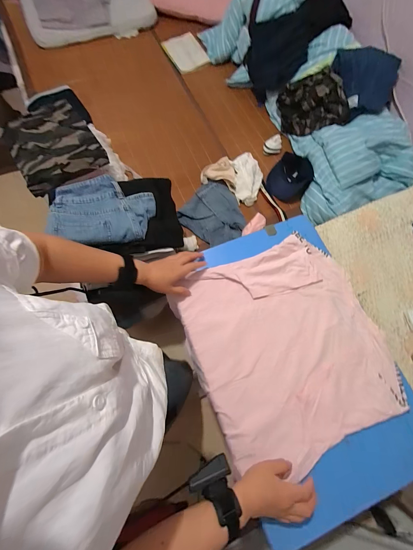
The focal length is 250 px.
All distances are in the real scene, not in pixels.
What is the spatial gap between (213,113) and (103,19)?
815 mm

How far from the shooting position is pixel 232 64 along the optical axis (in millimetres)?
1342

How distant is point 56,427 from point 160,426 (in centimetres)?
14.7

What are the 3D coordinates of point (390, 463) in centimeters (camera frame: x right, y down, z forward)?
(37.5, 38.2, 49.9)

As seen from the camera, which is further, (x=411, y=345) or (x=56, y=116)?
(x=56, y=116)

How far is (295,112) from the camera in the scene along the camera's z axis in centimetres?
113.7

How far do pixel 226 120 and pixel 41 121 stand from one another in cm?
96.6

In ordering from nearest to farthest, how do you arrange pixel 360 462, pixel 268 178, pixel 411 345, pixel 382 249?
1. pixel 360 462
2. pixel 411 345
3. pixel 382 249
4. pixel 268 178

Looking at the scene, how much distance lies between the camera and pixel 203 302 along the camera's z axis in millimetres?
586

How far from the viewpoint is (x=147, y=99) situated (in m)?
1.415

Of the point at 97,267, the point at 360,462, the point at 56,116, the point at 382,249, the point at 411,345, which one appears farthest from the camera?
the point at 56,116

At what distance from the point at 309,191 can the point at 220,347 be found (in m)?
0.828

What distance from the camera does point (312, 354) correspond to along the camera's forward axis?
53.7cm

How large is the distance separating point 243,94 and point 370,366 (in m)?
1.441

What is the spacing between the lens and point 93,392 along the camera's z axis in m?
0.217

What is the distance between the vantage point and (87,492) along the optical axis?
0.589 ft

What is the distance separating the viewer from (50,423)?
0.598ft

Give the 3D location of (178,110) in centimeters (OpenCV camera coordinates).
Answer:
(-15.3, -91.6, 139.1)

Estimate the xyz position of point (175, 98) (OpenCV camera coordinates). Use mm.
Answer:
(-169, -999, 1413)

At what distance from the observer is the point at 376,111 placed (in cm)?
101.4

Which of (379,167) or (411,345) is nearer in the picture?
(411,345)

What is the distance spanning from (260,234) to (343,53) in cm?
98.5

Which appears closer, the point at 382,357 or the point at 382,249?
the point at 382,357
